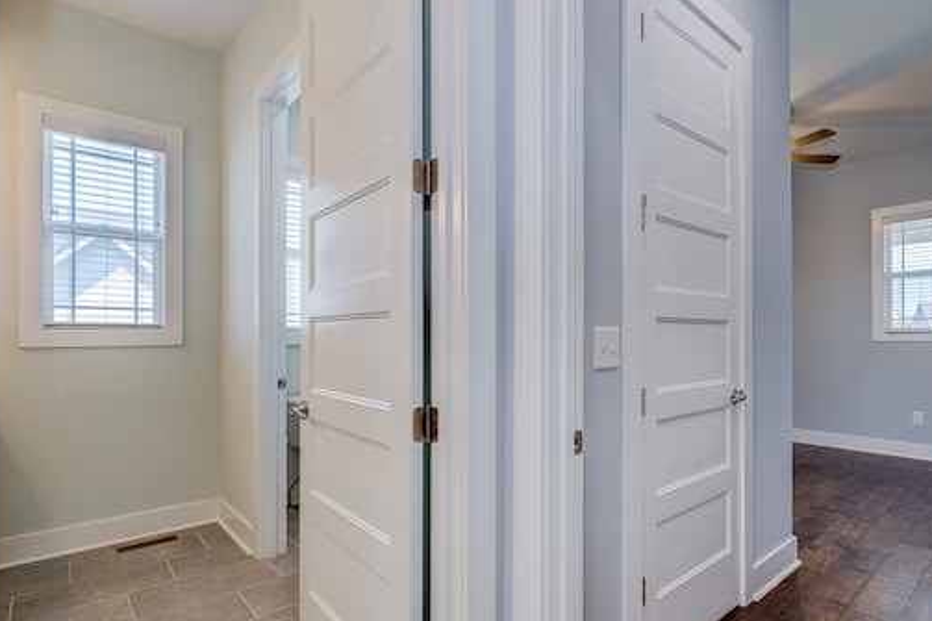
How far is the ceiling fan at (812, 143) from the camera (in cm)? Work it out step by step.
Opposite edges: (790, 155), (842, 156)
Real size ~ 38.5 cm
Size in pixels = sqrt((842 - 790)**2 + (156 - 155)**2) = 52 px
Focal length ~ 500 px
Depth = focal length * real size / size in pixels = 500 * 38.5 / 52 = 370.2 cm
